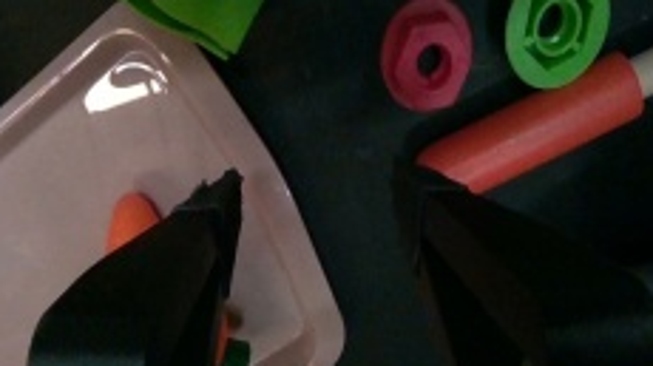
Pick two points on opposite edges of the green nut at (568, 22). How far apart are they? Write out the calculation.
Physical size ≈ 3.3 cm
Opposite edges: (509, 22), (608, 22)
Size in pixels = 608 - 509 = 99 px
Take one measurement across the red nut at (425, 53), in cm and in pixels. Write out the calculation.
Physical size ≈ 3.1 cm
Opposite edges: (381, 53), (469, 53)
Size in pixels = 469 - 381 = 88 px
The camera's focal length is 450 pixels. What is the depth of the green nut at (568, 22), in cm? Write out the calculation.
Depth = focal length · physical size / size in pixels = 450 · 3.3 / 99 = 15.0 cm
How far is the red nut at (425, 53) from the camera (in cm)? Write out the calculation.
Depth = focal length · physical size / size in pixels = 450 · 3.1 / 88 = 15.9 cm
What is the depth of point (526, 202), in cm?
19.3
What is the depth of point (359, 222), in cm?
19.8
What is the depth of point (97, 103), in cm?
18.5
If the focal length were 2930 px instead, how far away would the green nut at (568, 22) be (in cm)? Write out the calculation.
Depth = focal length · physical size / size in pixels = 2930 · 3.3 / 99 = 97.7 cm
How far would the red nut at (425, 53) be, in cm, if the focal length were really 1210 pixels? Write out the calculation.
Depth = focal length · physical size / size in pixels = 1210 · 3.1 / 88 = 42.6 cm
